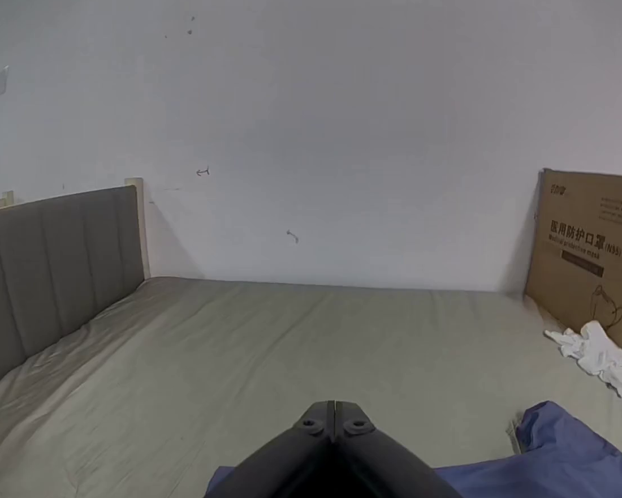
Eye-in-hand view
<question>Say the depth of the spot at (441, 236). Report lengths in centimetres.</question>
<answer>Approximately 108.0 cm.</answer>
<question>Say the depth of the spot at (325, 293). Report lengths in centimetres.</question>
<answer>Approximately 105.1 cm.</answer>
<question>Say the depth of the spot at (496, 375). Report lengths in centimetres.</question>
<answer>Approximately 58.0 cm.</answer>
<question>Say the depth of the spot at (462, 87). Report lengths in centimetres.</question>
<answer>Approximately 94.8 cm.</answer>
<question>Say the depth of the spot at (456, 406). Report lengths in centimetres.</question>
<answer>Approximately 50.0 cm.</answer>
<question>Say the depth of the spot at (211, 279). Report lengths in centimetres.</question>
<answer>Approximately 119.5 cm.</answer>
